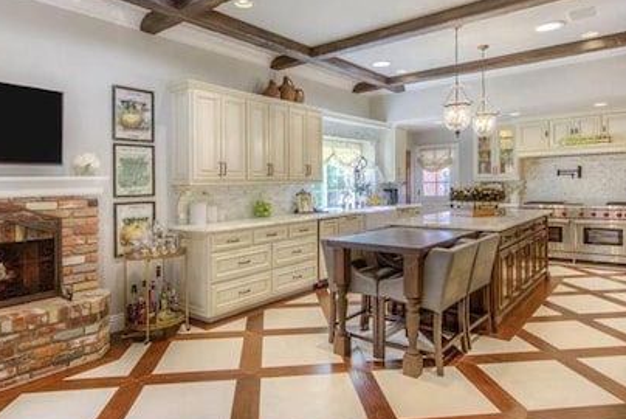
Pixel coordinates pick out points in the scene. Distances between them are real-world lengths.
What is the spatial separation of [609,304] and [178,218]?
14.7ft

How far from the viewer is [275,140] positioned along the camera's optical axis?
202 inches

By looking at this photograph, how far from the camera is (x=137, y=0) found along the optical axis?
3313mm

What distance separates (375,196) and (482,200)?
2.44 meters

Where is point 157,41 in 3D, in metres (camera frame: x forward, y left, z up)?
(4.13, 1.53, 1.66)

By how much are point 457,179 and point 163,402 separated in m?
7.03

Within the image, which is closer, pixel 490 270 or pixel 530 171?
pixel 490 270

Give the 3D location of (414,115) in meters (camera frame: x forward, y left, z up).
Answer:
(7.16, -1.68, 1.58)

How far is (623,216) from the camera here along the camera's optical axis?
6172mm

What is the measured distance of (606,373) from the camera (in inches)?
122

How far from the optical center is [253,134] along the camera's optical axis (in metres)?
4.84

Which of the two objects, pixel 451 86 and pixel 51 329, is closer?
pixel 51 329

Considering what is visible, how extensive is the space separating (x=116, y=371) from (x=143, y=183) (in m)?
1.68

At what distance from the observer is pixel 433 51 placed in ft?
17.5

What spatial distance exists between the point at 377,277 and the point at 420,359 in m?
0.62

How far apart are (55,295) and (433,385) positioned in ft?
9.20

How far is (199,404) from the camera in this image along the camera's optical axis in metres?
2.73

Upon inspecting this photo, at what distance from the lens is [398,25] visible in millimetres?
4314

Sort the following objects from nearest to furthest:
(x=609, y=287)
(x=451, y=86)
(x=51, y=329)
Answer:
(x=51, y=329) → (x=609, y=287) → (x=451, y=86)

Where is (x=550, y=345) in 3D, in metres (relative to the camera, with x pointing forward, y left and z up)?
(3.60, -1.88, -1.06)

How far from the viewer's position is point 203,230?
408 cm

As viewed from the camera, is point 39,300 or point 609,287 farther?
point 609,287

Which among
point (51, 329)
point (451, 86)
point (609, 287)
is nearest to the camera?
point (51, 329)
